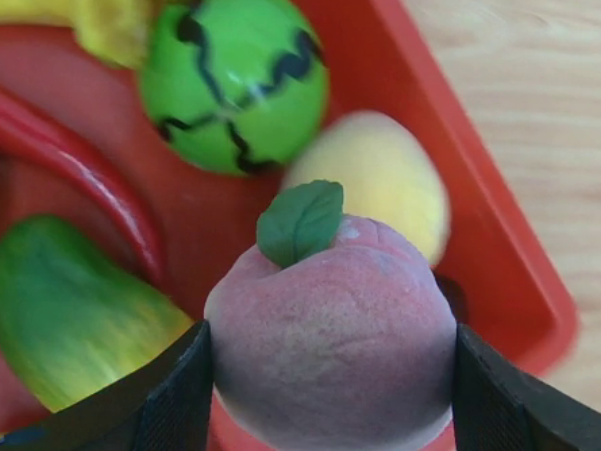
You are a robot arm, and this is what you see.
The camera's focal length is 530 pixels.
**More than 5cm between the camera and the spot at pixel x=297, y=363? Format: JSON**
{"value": true}

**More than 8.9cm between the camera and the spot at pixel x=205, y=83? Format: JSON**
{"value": true}

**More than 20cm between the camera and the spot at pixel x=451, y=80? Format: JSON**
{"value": true}

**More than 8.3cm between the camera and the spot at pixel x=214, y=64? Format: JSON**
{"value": true}

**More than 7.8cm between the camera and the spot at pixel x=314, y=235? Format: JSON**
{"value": true}

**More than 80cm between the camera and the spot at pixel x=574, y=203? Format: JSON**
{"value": false}

